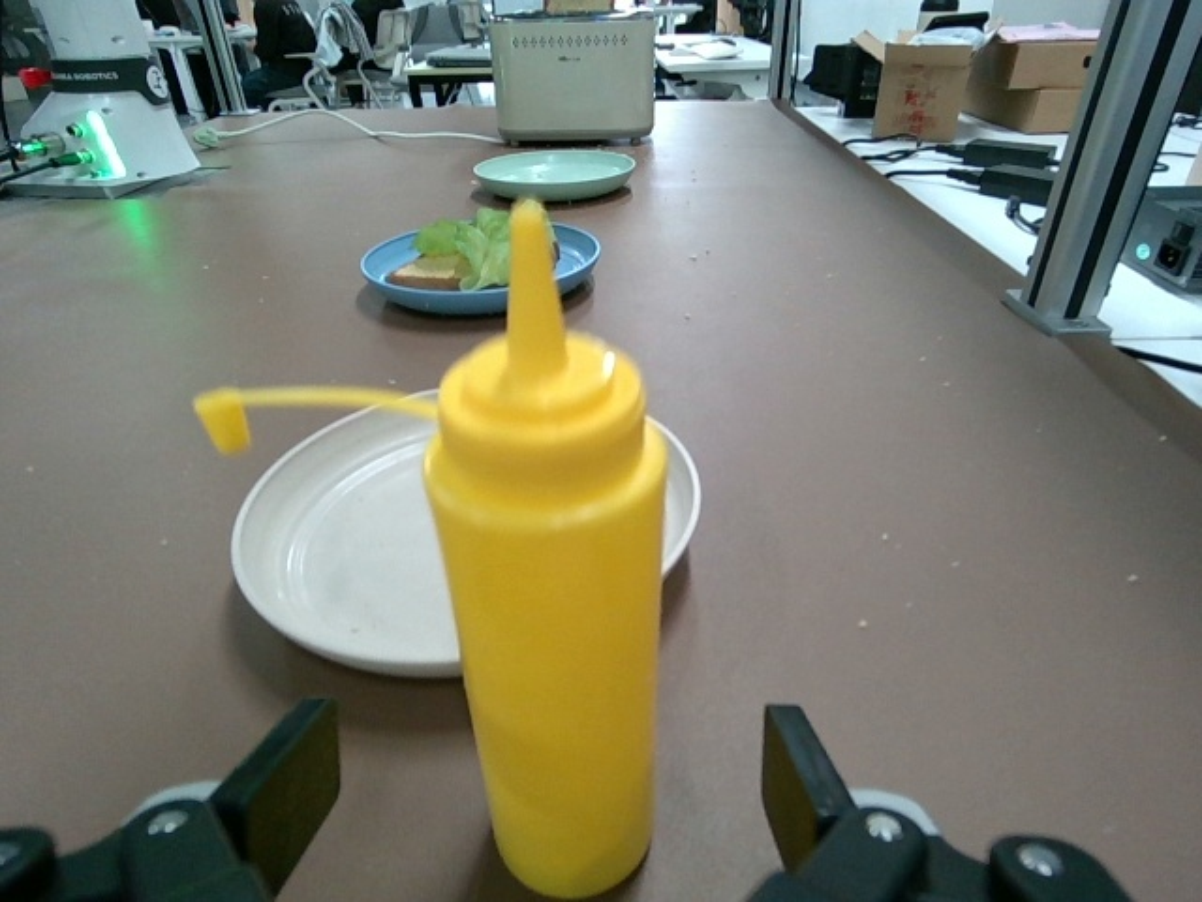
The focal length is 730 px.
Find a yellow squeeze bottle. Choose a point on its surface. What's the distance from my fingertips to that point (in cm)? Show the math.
Where the fingertips would meet: at (558, 718), depth ≈ 16.4 cm
Yellow squeeze bottle: at (545, 459), depth ≈ 12.1 cm
Ahead = object depth - fingertip depth = 12.1 - 16.4 = -4.3 cm
Right of the fingertips ≈ 0.1 cm
Down from the fingertips ≈ -5.9 cm
Distance = √(ahead² + right² + down²) = √((-4.3)² + 0.1² + (-5.9)²) = 7.3 cm
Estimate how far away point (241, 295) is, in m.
0.602
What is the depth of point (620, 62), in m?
1.072
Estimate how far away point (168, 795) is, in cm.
21.6
